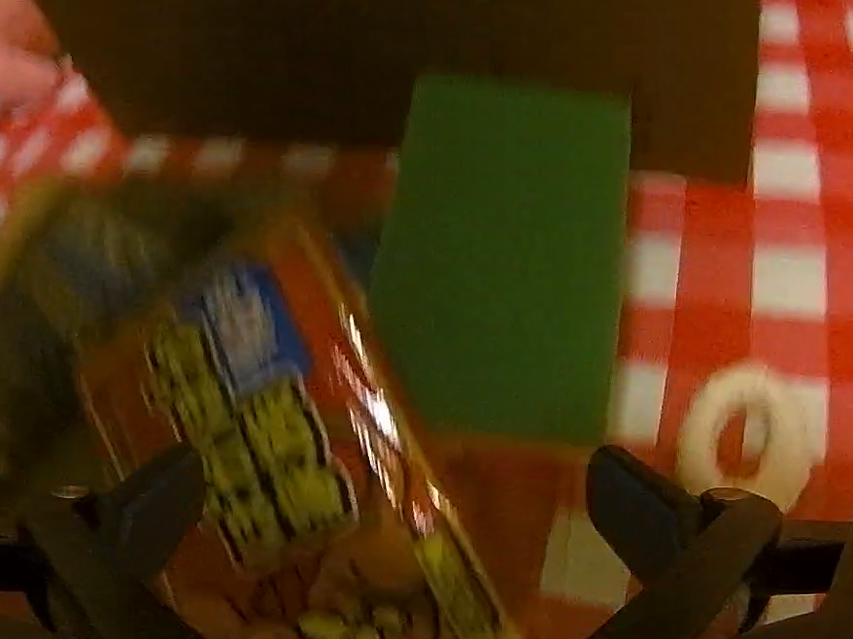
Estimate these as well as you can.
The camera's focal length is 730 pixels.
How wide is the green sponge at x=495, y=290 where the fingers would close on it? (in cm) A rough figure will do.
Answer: 7 cm
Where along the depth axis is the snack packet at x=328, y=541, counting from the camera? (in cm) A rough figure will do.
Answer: 19 cm
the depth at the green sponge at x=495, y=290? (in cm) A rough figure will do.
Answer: 20 cm
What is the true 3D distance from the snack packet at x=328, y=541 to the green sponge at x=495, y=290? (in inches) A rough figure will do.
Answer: 3 in
